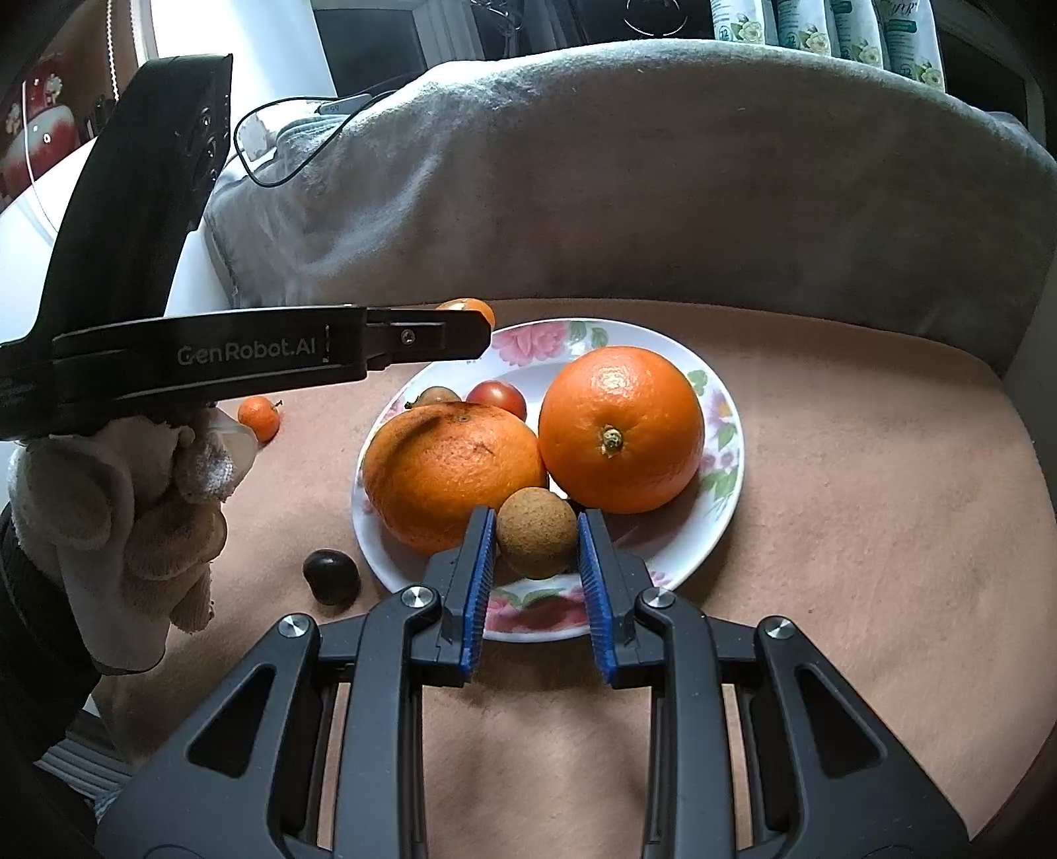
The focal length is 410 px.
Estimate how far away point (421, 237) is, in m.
0.257
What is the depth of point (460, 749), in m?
0.111
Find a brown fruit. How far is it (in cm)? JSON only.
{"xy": [536, 541], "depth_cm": 10.9}
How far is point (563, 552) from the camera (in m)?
0.110
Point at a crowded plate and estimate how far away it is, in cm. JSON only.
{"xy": [723, 423], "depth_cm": 16.1}
